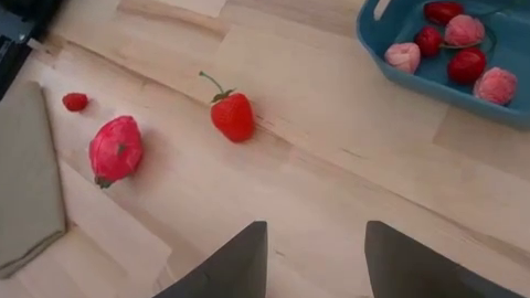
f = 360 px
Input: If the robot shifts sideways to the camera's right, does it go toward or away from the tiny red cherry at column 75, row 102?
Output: away from
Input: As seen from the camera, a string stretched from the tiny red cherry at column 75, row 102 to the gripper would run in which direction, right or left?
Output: right
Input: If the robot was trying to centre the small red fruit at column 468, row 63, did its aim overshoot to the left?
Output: yes
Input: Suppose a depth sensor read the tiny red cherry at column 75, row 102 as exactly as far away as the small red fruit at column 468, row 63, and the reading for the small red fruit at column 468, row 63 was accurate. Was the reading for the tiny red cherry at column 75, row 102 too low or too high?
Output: too low
